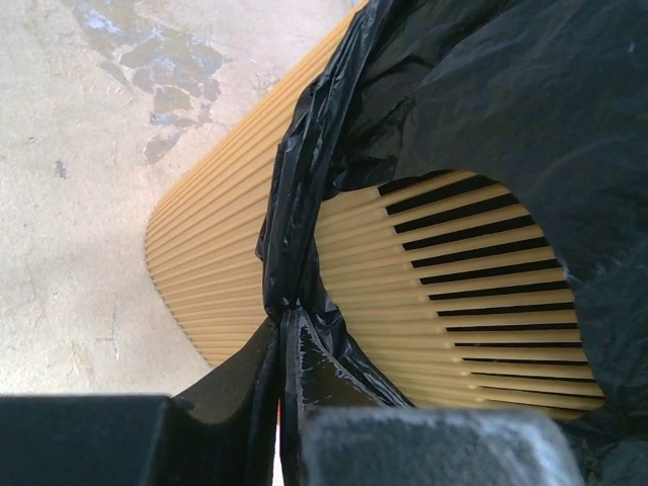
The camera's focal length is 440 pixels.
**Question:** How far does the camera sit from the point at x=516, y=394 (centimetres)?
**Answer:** 13.0

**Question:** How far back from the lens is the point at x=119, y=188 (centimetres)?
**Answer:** 26.8

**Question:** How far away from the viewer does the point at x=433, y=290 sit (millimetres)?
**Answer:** 133

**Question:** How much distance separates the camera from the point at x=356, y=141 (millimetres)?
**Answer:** 127

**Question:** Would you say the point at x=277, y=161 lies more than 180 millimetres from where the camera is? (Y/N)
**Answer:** N

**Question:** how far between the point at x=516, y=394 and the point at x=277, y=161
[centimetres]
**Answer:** 10.0

